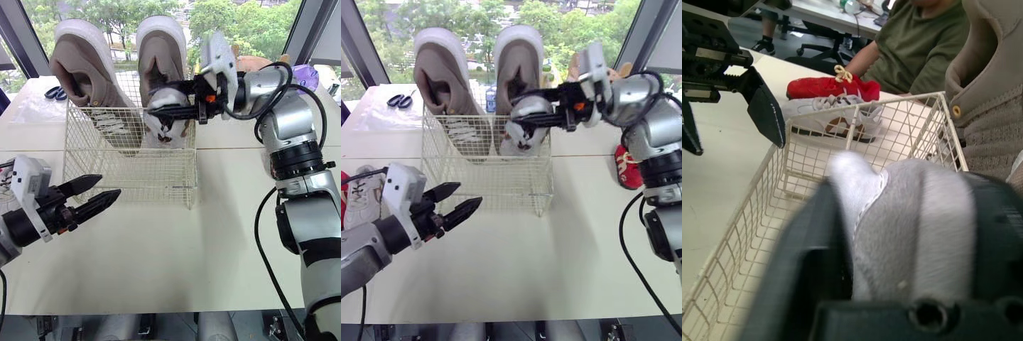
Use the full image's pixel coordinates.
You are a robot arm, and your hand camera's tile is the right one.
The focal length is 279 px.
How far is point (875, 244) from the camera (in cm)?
6.0
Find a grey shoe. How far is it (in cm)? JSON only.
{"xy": [908, 227], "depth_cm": 6.2}
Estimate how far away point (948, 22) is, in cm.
91.5
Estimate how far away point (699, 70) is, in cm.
18.9
